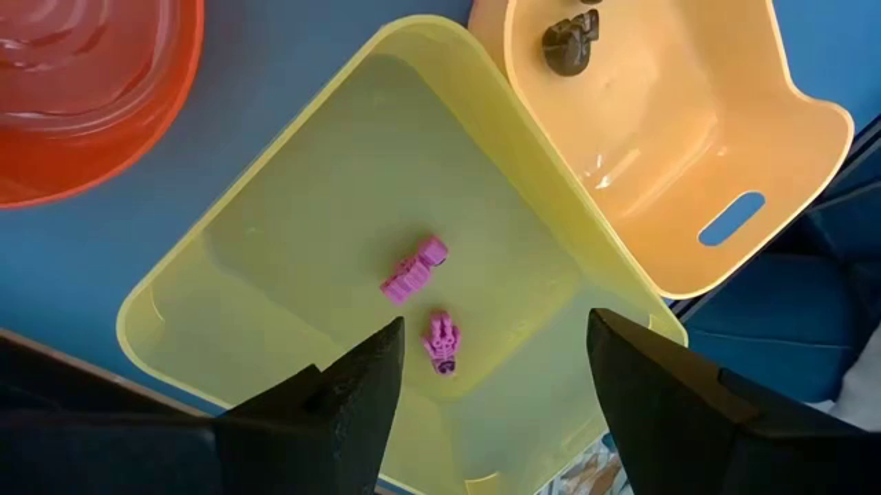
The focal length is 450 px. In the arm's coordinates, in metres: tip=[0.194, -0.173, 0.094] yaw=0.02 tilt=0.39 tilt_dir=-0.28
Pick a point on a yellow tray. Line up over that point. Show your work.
Yellow tray: at (415, 157)
Spot straight below the gripper: (385, 201)
Error right in the image ~ 0.014 m
Error up in the image ~ 0.019 m
Image right, in the arm's axes = (cos(yaw), sin(yaw)) = (cos(0.02), sin(0.02)) = (1.000, 0.020)
Image up, in the arm's axes = (-sin(yaw), cos(yaw)) = (-0.020, 1.000)
Move = error right * image right + error up * image up = 0.014 * (1.000, 0.020) + 0.019 * (-0.020, 1.000) = (0.014, 0.019) m
Target = tip + move = (0.194, -0.173) + (0.014, 0.019) = (0.208, -0.154) m
Distance to move = sqrt(0.014**2 + 0.019**2) = 0.024 m
Already lined up (within 0.02 m)? 0.024 >= 0.02, so no
